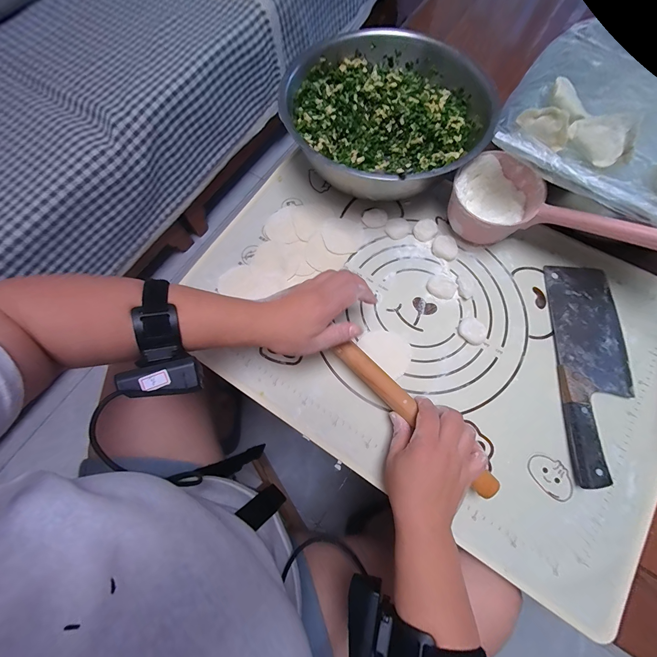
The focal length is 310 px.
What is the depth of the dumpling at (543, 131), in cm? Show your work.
Endpoints: (519, 115), (565, 145)
Actual size ~ 6.4 cm
Size in the image = sqrt((565 - 519)**2 + (145 - 115)**2) = 55 px
Depth = focal length * actual size / size in the image = 310 * 6.4 / 55 = 36.1 cm
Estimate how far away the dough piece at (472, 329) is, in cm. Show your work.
Endpoints: (457, 331), (486, 331)
Actual size ~ 3.9 cm
Size in the image = 486 - 457 = 29 px
Depth = focal length * actual size / size in the image = 310 * 3.9 / 29 = 41.7 cm
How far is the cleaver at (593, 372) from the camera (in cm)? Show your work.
Endpoints: (577, 267), (608, 487)
Actual size ~ 28.7 cm
Size in the image = sqrt((608 - 577)**2 + (487 - 267)**2) = 222 px
Depth = focal length * actual size / size in the image = 310 * 28.7 / 222 = 40.1 cm
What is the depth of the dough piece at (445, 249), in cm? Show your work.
Endpoints: (431, 248), (458, 248)
Actual size ~ 4.0 cm
Size in the image = 458 - 431 = 27 px
Depth = focal length * actual size / size in the image = 310 * 4.0 / 27 = 45.9 cm
